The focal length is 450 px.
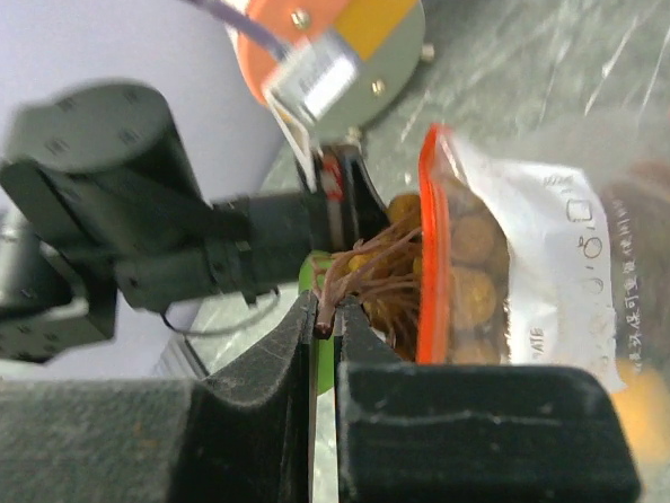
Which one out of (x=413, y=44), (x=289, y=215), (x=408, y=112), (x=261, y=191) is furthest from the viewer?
(x=261, y=191)

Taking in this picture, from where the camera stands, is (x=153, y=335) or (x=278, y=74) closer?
(x=278, y=74)

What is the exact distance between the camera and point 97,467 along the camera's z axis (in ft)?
0.10

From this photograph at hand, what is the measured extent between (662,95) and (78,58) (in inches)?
28.72

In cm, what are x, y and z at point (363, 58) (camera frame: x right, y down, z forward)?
(3.7, -24.7, 56.1)

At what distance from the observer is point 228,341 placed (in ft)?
2.51

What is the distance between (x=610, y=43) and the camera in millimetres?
450

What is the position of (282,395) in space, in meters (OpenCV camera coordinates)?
(-0.009, 0.025, 0.078)

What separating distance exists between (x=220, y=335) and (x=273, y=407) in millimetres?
750

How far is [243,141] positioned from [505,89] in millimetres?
481

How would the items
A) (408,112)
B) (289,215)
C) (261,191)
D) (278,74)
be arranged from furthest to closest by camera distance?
(261,191) → (408,112) → (289,215) → (278,74)

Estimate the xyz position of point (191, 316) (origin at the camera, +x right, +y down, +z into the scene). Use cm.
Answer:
(-28.6, 12.9, 89.2)

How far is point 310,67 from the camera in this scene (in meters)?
0.21

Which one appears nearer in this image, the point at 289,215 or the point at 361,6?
the point at 289,215

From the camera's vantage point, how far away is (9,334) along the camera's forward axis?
0.22m

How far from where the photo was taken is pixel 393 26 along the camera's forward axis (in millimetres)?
545

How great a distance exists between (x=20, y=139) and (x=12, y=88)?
22.23 inches

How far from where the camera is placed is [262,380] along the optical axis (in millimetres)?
76

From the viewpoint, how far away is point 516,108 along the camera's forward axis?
50.7 centimetres

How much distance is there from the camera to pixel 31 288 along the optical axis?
0.22m

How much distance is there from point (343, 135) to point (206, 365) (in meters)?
0.46

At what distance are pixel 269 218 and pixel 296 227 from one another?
1.6 cm

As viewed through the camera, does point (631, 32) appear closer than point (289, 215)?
No
